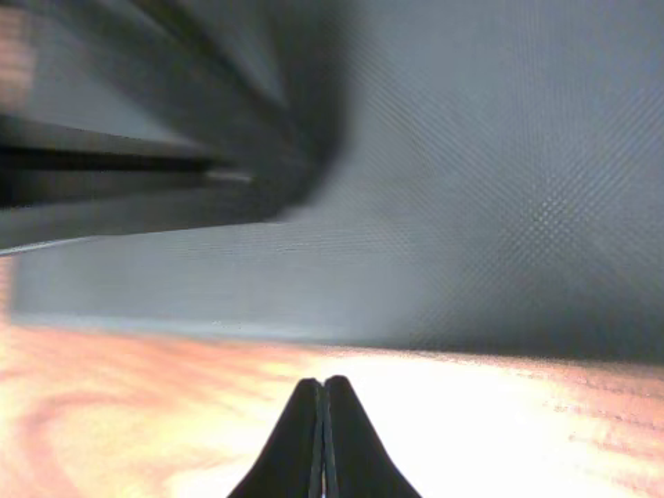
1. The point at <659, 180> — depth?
Close to 145 millimetres.
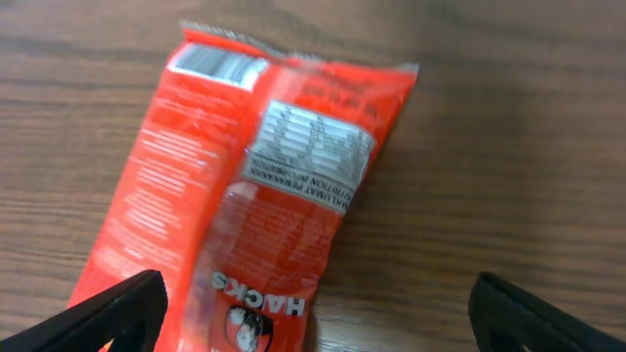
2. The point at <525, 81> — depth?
Close to 140 millimetres.
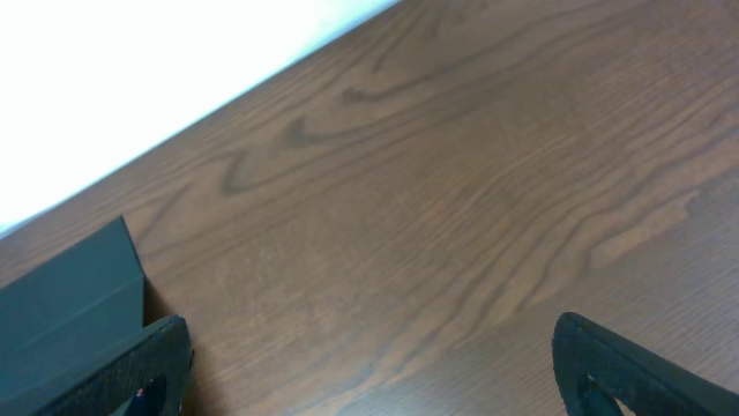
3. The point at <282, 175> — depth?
Close to 411 millimetres.
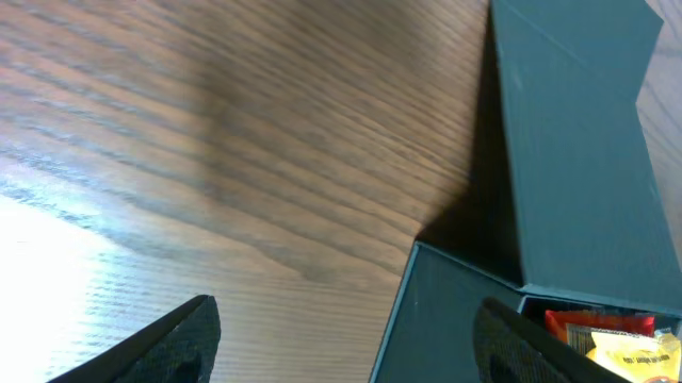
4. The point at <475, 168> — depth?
Close to 241 millimetres.
